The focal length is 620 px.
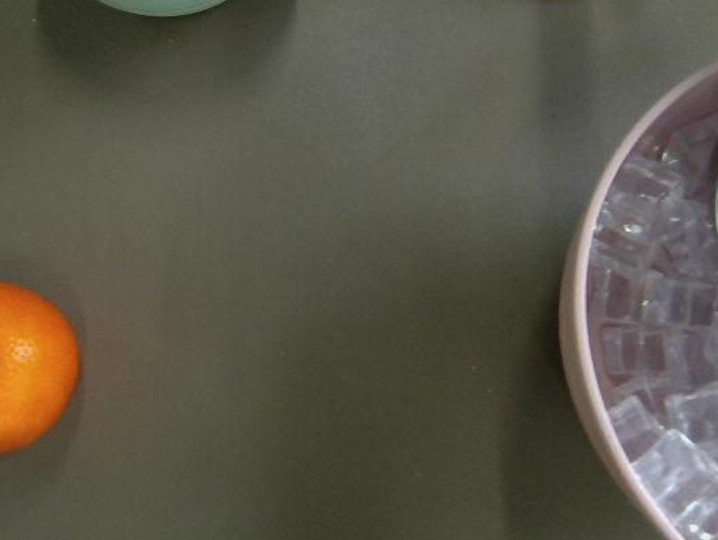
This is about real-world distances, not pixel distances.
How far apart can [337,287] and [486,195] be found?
9.1 cm

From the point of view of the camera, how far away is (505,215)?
0.325 meters

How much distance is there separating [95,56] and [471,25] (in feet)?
0.673

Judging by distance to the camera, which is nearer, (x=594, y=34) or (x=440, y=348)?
(x=440, y=348)

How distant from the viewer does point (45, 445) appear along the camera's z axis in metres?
0.295

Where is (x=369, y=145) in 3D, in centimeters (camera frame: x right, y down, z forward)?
(0.6, -6.5, 32.8)

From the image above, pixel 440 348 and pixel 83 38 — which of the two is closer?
pixel 440 348

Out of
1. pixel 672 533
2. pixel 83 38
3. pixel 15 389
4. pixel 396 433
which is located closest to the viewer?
pixel 672 533

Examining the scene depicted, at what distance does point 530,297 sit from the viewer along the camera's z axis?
31.8 centimetres

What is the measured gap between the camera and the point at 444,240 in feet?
1.053

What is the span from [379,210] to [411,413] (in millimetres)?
103

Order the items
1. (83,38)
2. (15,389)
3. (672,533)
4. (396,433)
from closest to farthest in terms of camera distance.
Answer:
(672,533) → (15,389) → (396,433) → (83,38)

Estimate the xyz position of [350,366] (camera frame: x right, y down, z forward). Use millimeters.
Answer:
(-4, 47, 308)

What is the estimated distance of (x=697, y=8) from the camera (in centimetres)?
34.7

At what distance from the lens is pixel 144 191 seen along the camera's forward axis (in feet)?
1.050

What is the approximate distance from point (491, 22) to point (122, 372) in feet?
0.877

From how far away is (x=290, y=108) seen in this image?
33.0cm

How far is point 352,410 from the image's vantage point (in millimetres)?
305

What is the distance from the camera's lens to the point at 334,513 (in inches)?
11.70

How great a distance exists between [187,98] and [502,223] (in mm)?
179

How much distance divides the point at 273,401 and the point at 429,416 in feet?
0.250

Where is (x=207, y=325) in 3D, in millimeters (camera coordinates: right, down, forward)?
(-76, 28, 309)

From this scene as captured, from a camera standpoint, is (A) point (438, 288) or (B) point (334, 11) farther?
(B) point (334, 11)
